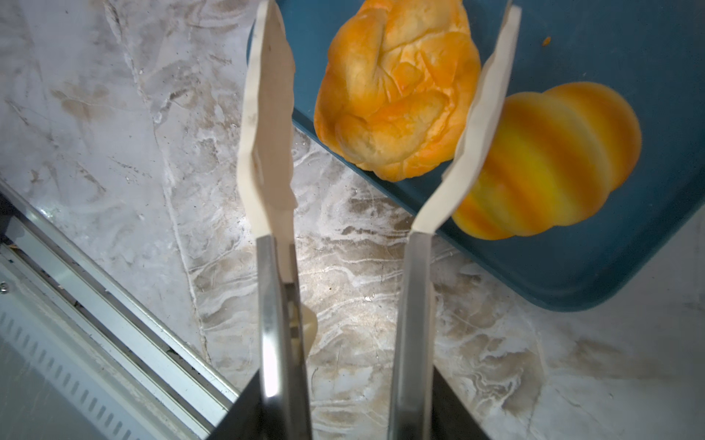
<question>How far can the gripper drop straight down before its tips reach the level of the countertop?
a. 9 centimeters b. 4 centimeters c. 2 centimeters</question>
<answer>a</answer>
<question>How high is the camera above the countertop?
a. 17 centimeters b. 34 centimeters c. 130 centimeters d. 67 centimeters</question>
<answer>a</answer>
